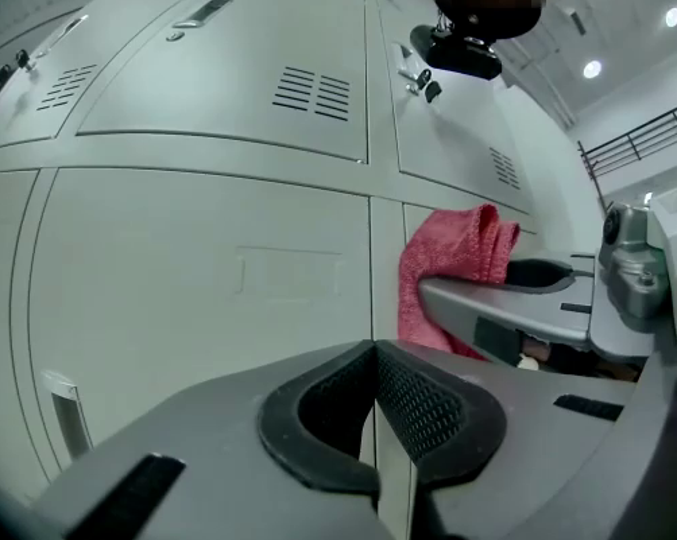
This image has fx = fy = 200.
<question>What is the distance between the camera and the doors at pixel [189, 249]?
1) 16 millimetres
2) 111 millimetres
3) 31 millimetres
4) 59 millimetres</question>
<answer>2)</answer>
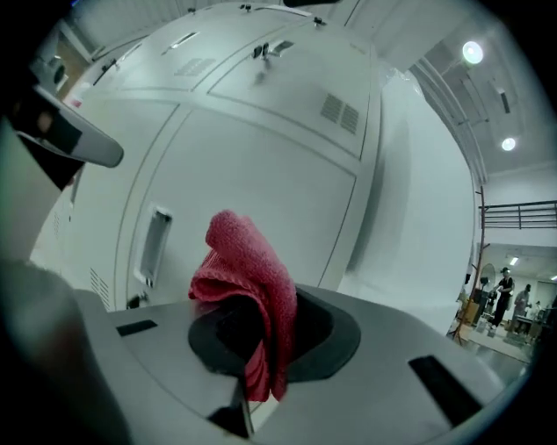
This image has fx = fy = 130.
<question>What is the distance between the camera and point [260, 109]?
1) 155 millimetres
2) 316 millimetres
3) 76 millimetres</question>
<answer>1)</answer>
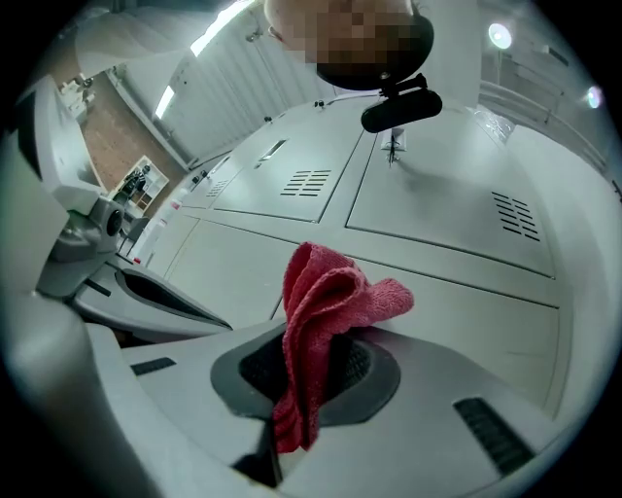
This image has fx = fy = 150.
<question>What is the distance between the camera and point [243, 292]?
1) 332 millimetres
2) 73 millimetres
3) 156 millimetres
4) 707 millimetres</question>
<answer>3)</answer>
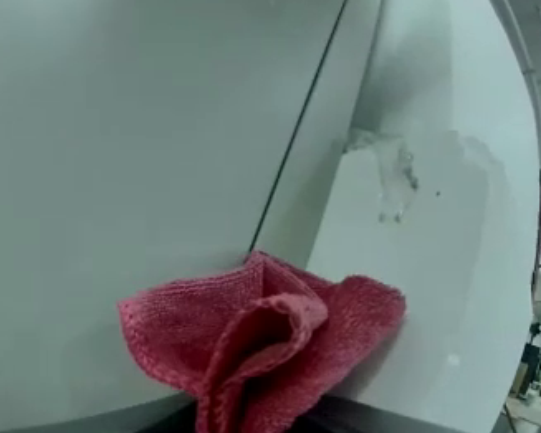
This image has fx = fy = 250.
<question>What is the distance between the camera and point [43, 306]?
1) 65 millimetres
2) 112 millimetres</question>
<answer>1)</answer>
